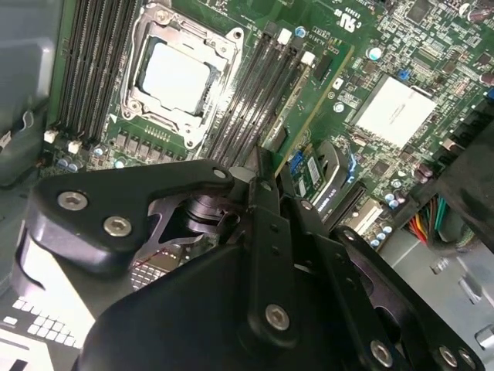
**What's the processor socket located at 182,65's width (centimetres)? Return JSON.**
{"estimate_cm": 7.4}

**What's the depth to the processor socket located at 182,65 (centimetres)? Return JSON.**
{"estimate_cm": 22.3}

